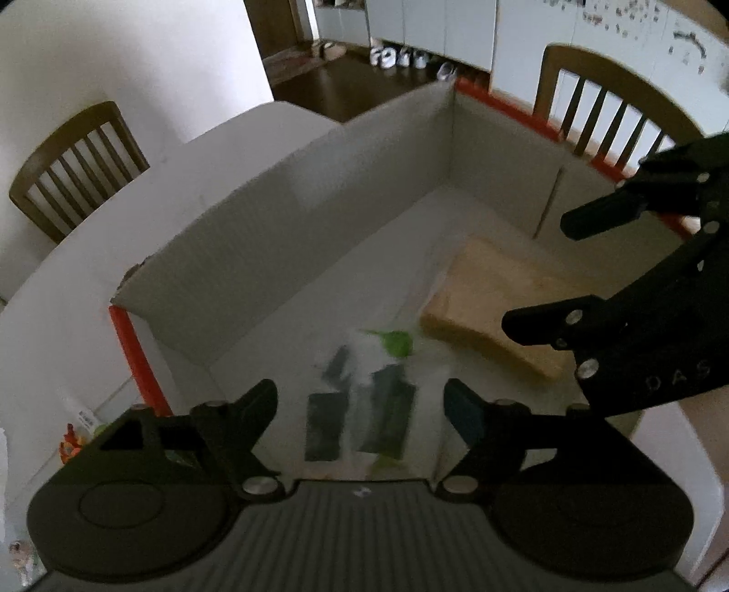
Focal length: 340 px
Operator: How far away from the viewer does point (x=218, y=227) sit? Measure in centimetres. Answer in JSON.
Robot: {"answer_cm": 17.2}
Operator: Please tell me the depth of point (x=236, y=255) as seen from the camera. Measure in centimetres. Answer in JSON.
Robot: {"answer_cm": 19.3}
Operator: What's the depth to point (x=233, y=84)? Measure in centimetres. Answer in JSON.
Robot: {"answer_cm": 93.5}
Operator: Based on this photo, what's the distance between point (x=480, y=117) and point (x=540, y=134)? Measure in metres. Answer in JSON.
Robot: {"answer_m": 0.052}
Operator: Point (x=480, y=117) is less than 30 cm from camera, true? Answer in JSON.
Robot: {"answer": true}
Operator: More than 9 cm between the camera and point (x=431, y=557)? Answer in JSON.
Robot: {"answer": false}
